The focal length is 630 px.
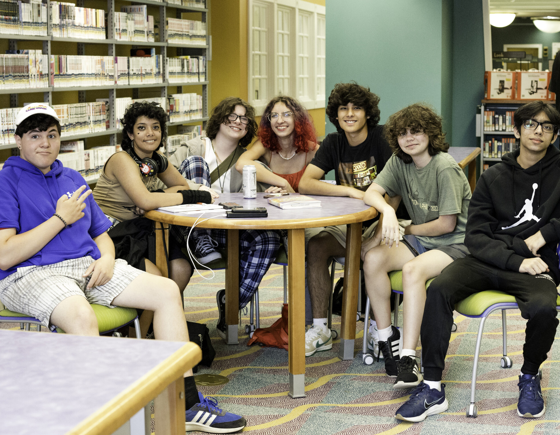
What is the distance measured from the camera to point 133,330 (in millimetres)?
2733

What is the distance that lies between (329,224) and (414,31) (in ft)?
11.0

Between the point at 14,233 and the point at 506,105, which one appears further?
the point at 506,105

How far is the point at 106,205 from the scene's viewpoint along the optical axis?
2.74 metres

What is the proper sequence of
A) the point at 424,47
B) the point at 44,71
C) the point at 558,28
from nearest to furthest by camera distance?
the point at 44,71
the point at 424,47
the point at 558,28

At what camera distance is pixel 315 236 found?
115 inches

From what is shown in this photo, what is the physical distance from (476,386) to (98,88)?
3.74m

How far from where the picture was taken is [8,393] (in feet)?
3.06

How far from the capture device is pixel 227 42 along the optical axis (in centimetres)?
773

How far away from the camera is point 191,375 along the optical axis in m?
2.17

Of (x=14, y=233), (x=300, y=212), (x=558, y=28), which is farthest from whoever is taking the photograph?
(x=558, y=28)

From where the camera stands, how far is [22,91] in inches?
162

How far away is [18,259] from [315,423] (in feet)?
3.83

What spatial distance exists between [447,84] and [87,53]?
10.4 ft

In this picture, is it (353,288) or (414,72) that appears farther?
(414,72)

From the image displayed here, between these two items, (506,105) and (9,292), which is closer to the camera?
(9,292)

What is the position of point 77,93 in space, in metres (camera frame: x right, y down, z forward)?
(-1.69, -1.03, 5.23)

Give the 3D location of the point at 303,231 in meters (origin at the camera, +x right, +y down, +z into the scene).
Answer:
(0.09, 0.05, 2.36)

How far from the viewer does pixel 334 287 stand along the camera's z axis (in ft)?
11.7

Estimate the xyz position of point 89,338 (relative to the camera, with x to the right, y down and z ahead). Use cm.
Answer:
(-35, 22, 115)

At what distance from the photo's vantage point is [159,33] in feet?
19.8

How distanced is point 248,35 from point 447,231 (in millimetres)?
5962

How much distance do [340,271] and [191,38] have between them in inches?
132
